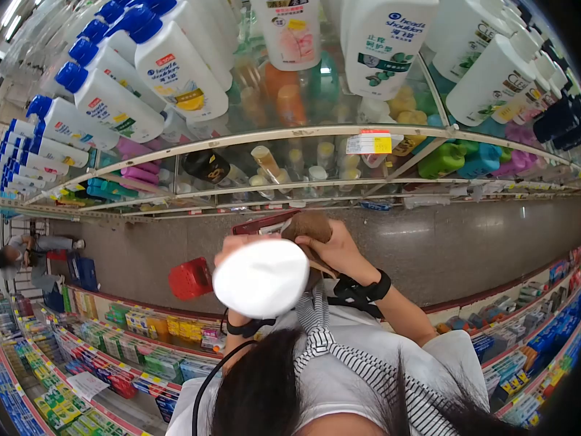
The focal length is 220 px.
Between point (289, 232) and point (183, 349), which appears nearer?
point (289, 232)

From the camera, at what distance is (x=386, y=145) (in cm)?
29.0

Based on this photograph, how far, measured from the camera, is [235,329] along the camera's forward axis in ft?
1.054

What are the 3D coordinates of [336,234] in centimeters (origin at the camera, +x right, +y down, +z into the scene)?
(7.2, 2.6, 34.2)

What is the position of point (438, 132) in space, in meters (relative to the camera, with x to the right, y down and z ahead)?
(0.238, -0.132, 0.277)

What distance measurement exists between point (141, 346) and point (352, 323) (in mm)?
1252

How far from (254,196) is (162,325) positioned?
1.065 m

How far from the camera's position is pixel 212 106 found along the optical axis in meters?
0.288

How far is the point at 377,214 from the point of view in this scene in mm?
1363

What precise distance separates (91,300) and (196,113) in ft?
6.637

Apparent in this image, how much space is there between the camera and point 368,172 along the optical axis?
3.007 feet

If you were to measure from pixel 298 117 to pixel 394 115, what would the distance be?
25.5cm

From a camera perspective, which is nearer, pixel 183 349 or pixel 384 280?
pixel 384 280

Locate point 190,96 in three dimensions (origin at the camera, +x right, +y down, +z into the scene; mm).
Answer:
(-130, -163, 242)

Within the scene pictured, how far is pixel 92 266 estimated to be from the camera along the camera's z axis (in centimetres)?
141.6

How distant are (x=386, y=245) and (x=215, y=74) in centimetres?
140.9

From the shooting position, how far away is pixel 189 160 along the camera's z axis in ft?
1.611

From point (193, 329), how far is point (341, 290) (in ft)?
3.881

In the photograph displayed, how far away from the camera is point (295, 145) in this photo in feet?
2.839

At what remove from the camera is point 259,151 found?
0.495 metres
